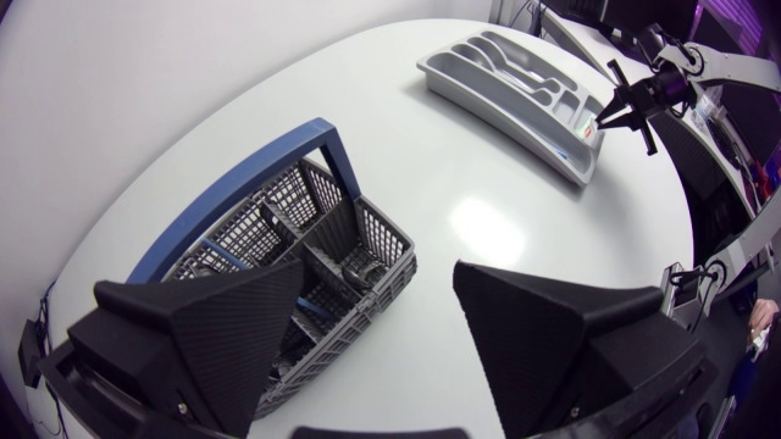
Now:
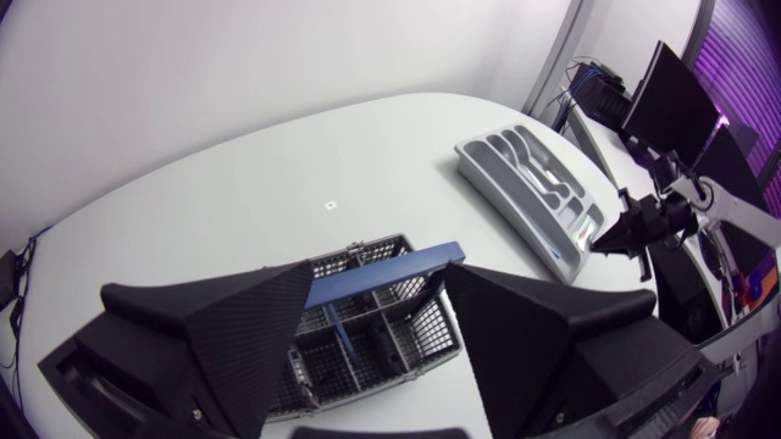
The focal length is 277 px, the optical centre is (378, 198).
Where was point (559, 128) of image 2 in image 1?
[537, 35]
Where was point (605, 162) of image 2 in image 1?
[592, 57]
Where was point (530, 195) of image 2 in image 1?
[516, 96]
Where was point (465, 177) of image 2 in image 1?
[439, 94]
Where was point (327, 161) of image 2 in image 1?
[287, 118]
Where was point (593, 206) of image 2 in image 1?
[590, 98]
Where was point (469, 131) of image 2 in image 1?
[432, 46]
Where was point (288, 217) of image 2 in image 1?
hidden
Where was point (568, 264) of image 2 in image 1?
[578, 161]
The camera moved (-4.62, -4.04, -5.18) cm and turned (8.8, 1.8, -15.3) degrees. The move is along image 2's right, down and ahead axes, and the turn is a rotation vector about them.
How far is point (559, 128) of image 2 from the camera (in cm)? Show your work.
Match in image 1: (537, 35)
Lens distortion: too large to triangulate
Depth by eye ≈ 121.4 cm
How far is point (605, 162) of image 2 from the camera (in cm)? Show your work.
Match in image 1: (592, 57)
Lens distortion: too large to triangulate
Depth by eye ≈ 76.9 cm
